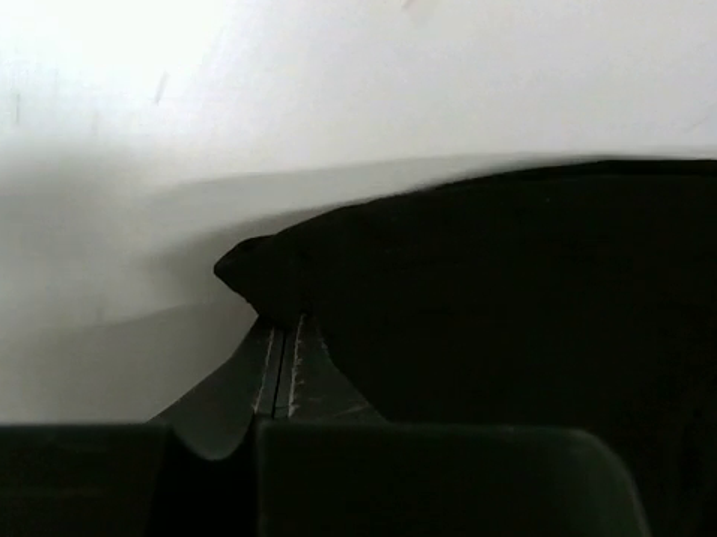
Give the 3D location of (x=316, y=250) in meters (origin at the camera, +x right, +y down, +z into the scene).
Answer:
(-0.014, -0.006, 0.190)

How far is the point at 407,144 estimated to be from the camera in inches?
8.20

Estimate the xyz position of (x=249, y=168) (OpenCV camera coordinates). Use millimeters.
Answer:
(-35, -32, 183)

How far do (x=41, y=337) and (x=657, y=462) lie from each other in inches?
10.58

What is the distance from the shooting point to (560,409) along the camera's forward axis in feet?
0.829

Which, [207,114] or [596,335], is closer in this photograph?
[207,114]

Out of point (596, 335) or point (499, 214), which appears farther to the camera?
point (596, 335)

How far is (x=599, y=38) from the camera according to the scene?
0.776 ft

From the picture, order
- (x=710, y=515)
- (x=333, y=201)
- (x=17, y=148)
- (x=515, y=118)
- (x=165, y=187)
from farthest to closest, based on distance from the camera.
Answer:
1. (x=710, y=515)
2. (x=515, y=118)
3. (x=333, y=201)
4. (x=165, y=187)
5. (x=17, y=148)

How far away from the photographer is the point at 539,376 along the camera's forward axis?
24.4cm

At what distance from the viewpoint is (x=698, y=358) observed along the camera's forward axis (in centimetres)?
27.4

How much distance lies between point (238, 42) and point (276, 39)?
0.039 ft

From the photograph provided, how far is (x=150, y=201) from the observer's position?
0.171 metres

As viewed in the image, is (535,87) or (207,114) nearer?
(207,114)

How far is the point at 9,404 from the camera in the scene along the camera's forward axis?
16.4 cm

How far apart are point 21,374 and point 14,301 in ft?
0.073

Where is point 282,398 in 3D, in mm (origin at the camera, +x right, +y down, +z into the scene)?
(-12, 20, 90)

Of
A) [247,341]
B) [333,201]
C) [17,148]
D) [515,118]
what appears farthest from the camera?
[515,118]

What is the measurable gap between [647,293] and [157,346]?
0.198m

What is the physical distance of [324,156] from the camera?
19.4 centimetres

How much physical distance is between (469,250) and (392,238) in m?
0.032

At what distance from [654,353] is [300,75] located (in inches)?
7.62

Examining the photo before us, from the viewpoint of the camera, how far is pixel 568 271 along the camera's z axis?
0.779 feet
